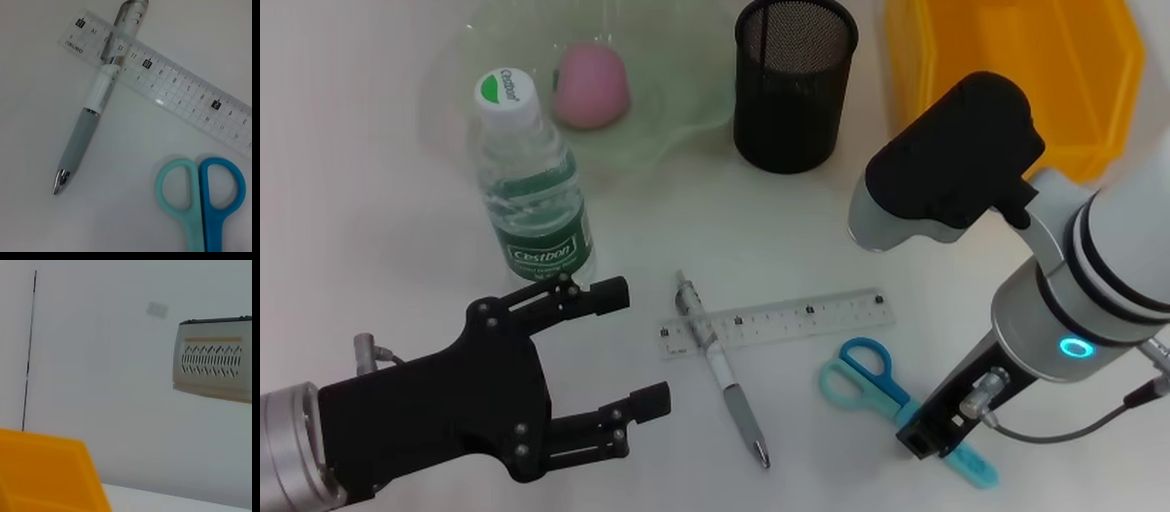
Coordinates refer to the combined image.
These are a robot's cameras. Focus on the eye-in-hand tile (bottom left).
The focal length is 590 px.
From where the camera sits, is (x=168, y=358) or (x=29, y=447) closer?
(x=29, y=447)

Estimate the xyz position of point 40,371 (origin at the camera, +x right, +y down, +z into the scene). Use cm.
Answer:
(-13.0, -2.2, 90.1)

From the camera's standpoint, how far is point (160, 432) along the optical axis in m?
0.866

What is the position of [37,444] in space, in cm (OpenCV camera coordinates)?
(-8.3, 5.4, 56.0)

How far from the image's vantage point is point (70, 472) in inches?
21.68

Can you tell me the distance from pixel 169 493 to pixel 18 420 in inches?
9.89

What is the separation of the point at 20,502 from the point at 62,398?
0.342 m

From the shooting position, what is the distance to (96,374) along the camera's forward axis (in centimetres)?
88.3

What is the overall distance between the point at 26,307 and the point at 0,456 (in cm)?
36.4

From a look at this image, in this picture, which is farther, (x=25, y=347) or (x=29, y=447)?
(x=25, y=347)

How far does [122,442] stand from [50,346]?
18.1cm

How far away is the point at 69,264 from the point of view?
88.1 centimetres

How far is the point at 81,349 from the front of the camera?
0.885 m

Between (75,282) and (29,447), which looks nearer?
(29,447)

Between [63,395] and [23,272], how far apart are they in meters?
0.193

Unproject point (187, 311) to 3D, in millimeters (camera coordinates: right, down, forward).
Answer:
(88, -108, 845)

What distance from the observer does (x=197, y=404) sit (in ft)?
2.789

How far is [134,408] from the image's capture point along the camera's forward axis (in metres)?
0.873

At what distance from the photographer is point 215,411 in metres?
0.844

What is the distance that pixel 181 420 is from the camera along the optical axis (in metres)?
0.857

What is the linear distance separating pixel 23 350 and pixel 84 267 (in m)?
0.155
